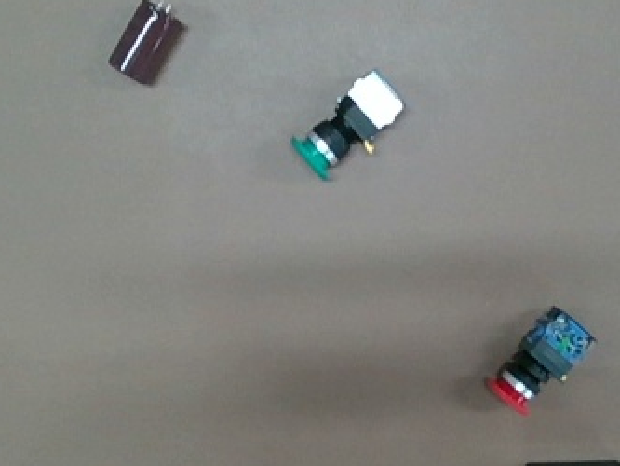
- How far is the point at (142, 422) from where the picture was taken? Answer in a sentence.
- The camera is 56.5 cm from the point at (142, 422).
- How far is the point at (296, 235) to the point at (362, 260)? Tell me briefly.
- roughly 5.2 cm
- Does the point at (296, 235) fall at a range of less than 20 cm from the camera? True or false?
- False
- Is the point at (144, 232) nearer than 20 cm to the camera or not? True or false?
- False
